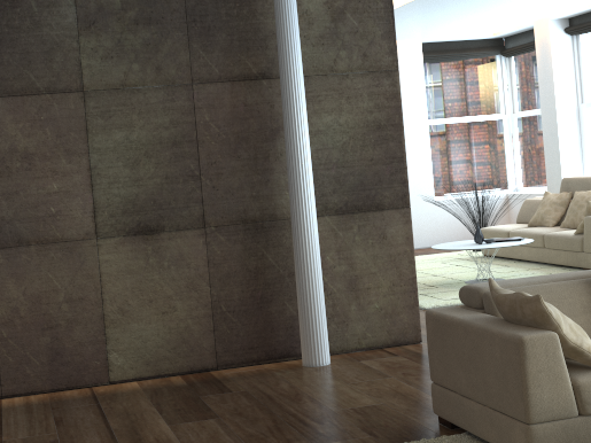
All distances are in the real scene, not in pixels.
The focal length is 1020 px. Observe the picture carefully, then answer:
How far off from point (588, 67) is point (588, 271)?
8.77m

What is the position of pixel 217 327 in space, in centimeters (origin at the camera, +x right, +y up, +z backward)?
(-55, -74, -711)

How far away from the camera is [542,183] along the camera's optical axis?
587 inches

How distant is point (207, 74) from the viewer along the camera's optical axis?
704cm

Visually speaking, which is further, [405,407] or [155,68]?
[155,68]

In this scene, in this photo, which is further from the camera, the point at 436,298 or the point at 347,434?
the point at 436,298

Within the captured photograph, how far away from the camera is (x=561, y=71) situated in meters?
13.7

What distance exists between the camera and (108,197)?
6869mm

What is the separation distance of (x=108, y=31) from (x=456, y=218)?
9036 mm

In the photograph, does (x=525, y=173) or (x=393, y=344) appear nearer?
(x=393, y=344)

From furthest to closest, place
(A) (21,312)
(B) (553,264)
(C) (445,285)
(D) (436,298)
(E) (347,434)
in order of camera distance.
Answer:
(B) (553,264)
(C) (445,285)
(D) (436,298)
(A) (21,312)
(E) (347,434)

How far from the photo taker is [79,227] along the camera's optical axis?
268 inches

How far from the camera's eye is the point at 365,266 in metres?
7.41

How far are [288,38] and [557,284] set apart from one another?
8.82 feet

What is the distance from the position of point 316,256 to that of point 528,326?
102 inches

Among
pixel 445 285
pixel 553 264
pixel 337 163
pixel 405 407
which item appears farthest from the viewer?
pixel 553 264

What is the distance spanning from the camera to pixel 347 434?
5.24 m

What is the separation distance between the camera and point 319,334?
700 centimetres

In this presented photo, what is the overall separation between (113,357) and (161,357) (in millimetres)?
332

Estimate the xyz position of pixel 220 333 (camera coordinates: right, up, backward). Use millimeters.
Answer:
(-523, -780, -7122)

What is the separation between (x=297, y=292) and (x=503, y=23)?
7.77 meters

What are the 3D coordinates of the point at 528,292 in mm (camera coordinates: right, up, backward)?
(1137, -343, -5082)

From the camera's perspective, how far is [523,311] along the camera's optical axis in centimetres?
450
